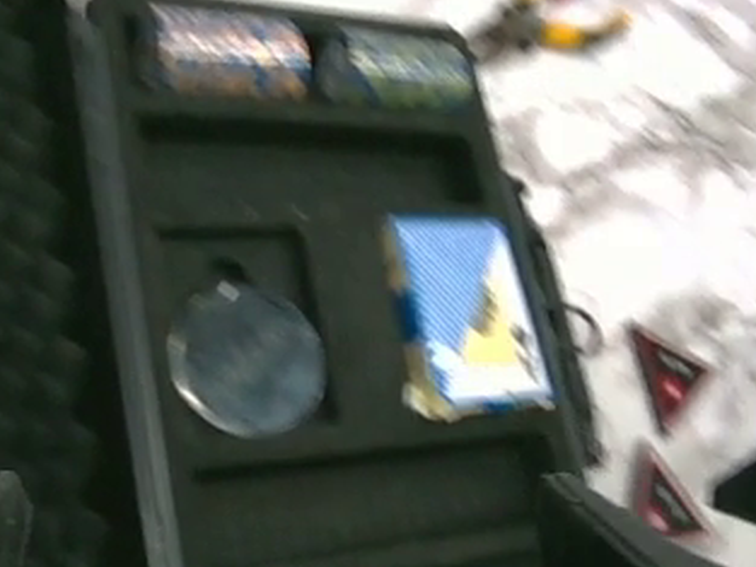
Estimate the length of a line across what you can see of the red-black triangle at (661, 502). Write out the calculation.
Real size ≈ 5.1 cm
Opposite edges: (634, 469), (690, 538)
Size in the image = √((690 - 634)² + (538 - 469)²) = 89 px
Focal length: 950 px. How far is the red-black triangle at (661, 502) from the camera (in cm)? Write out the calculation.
Depth = focal length · real size / size in the image = 950 · 5.1 / 89 = 54.4 cm
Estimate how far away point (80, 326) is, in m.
0.363
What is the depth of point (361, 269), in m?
0.425
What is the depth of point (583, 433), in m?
0.472
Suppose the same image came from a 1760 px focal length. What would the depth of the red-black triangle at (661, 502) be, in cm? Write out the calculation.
Depth = focal length · real size / size in the image = 1760 · 5.1 / 89 = 100.9 cm
